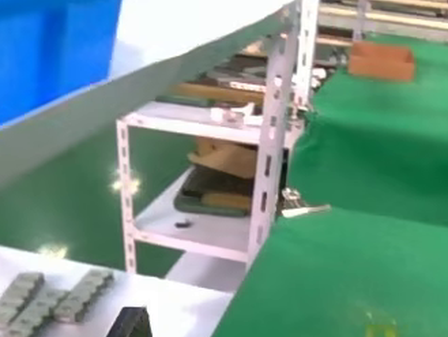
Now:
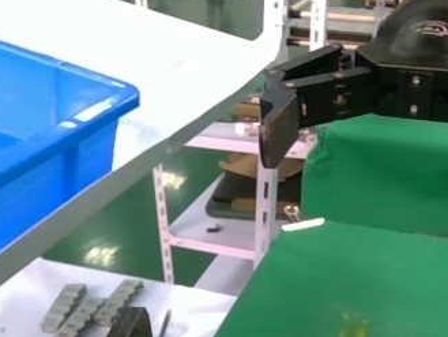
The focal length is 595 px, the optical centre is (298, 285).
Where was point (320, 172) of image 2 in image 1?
[308, 162]
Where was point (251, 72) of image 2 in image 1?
[269, 7]
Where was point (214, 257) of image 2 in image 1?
[180, 256]
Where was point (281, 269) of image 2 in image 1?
[286, 259]
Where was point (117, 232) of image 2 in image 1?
[73, 227]
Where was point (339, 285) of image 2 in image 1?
[357, 279]
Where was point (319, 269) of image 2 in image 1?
[331, 260]
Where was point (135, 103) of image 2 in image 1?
out of view
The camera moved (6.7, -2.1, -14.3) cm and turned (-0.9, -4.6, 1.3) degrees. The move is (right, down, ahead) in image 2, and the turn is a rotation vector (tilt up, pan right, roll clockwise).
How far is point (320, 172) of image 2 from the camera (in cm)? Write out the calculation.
Match in image 1: (308, 162)
Lens distortion: small
Without the rotation = (308, 162) rotated by (0.9, 4.6, -1.3) degrees = (353, 151)
Parallax in x = 353 − 320 = 33 px
Pixels from centre = 353 − 298 = 55 px
Depth = (focal length × move right − pixels from centre × move ahead) / parallax = (595 × 6.7 − 55 × (-14.3)) / 33 = (3986.5 − (-786.5)) / 33 = 4773 / 33 = 144.6 cm
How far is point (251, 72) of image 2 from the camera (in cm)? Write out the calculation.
Match in image 1: (269, 7)
Lens distortion: small
Without the rotation = (269, 7) rotated by (0.9, 4.6, -1.3) degrees = (310, -4)
Parallax in y = -4 − 72 = -76 px
Pixels from centre = -4 − 285 = -289 px
Depth = (focal length × move down − pixels from centre × move ahead) / parallax = (595 × (-2.1) − (-289) × (-14.3)) / (-76) = (-1249.5 − 4132.7) / (-76) = -5382.2 / (-76) = 70.8 cm
